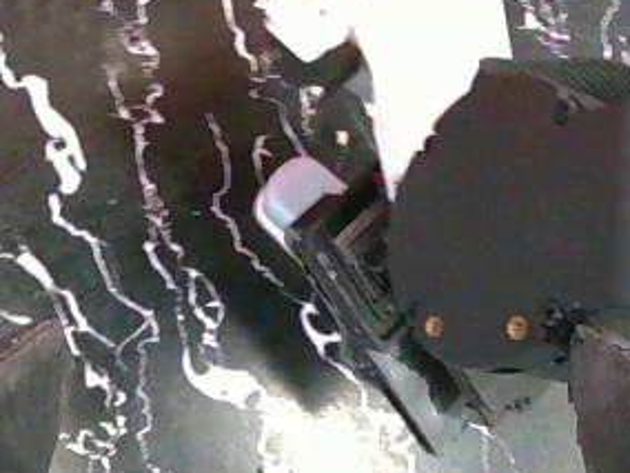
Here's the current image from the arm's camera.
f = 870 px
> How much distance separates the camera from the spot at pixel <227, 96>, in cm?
Around 38.5 centimetres.
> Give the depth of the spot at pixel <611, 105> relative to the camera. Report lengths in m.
Around 0.139 metres.
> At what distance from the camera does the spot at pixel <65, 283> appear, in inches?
Around 14.1 inches.
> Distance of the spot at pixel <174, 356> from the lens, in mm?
Around 366 millimetres.
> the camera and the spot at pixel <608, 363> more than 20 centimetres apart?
No.
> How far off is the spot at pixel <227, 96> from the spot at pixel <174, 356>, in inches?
Around 4.6 inches.
